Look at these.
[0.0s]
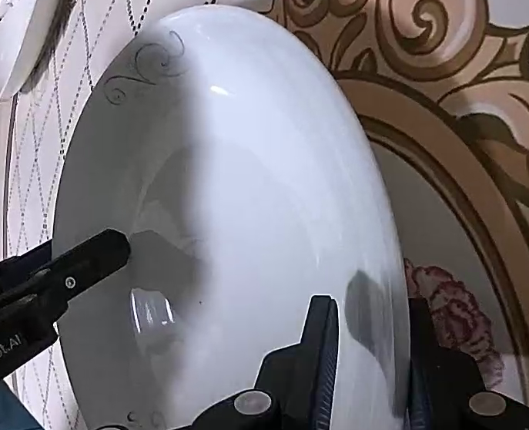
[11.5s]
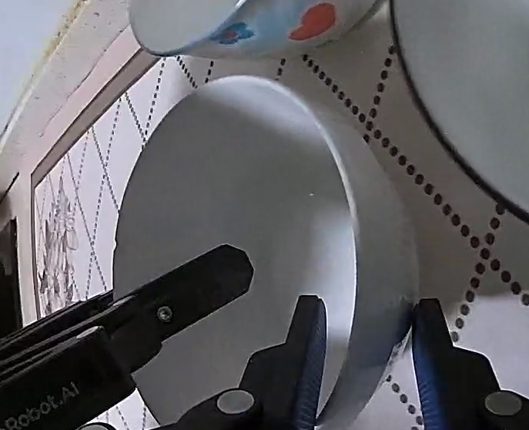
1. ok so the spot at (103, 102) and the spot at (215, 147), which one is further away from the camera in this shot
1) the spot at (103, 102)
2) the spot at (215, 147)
1
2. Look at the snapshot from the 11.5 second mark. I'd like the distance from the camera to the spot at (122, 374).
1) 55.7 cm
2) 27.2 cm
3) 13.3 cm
3
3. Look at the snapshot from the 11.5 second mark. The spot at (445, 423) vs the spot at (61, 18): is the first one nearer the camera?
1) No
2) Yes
2
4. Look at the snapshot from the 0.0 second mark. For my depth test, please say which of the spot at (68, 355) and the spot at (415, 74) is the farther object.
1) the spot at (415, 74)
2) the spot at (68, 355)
2
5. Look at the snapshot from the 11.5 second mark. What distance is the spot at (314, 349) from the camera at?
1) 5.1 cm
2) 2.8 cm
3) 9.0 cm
3
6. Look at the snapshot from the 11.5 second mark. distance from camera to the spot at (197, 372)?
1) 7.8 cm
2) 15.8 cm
2
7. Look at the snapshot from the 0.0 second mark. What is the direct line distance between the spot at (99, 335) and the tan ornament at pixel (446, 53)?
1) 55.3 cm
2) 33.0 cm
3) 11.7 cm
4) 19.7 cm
4
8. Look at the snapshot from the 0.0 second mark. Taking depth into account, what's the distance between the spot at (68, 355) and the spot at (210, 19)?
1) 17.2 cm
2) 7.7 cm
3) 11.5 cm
1
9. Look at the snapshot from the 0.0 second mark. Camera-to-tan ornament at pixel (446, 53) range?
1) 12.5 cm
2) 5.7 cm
1
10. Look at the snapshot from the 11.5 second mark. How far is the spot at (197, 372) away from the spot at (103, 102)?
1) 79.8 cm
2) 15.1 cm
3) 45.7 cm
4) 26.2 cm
4
